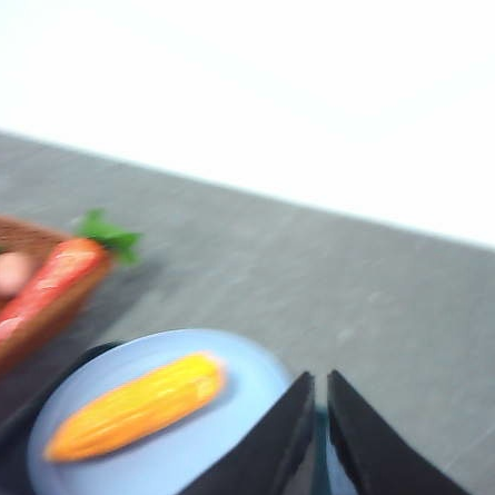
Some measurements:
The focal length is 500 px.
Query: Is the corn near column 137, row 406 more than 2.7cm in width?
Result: Yes.
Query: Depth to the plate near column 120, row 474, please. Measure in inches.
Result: I'd estimate 15.2in.
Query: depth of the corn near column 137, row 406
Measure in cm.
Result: Close to 39.2cm.
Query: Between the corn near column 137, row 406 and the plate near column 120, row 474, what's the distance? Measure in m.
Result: It's about 0.052m.
